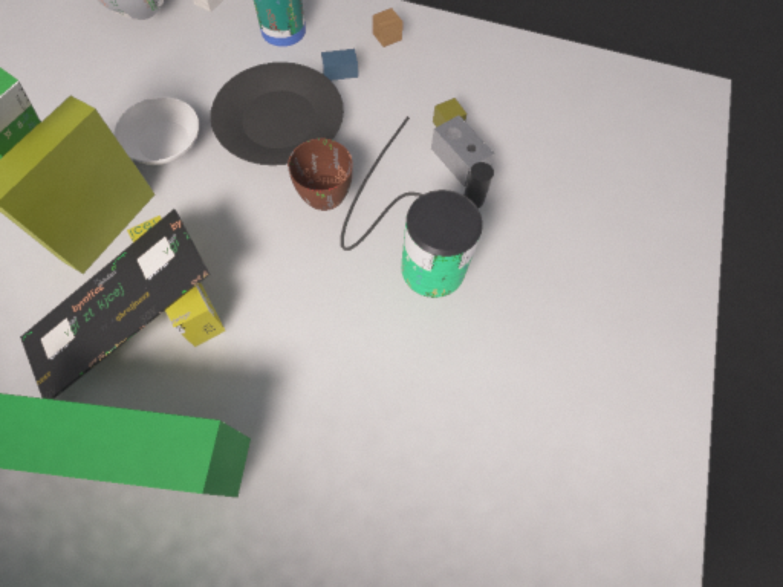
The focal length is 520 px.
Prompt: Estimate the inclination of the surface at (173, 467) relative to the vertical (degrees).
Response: 90°

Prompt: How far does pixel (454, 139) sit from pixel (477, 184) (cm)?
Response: 8.4 centimeters

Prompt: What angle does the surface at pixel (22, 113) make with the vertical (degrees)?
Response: 22°

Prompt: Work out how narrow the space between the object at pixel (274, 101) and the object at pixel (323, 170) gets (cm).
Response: 1.2 centimeters

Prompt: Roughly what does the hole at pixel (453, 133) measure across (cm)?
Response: 1.9 centimeters

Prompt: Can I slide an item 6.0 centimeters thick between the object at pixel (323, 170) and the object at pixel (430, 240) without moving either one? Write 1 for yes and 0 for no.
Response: 1

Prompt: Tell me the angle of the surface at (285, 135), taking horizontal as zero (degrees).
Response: 0°

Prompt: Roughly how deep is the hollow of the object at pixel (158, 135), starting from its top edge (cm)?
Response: 2.3 centimeters

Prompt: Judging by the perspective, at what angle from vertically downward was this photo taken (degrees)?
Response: 23°

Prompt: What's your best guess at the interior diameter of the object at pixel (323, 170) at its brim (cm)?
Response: 6.9 centimeters

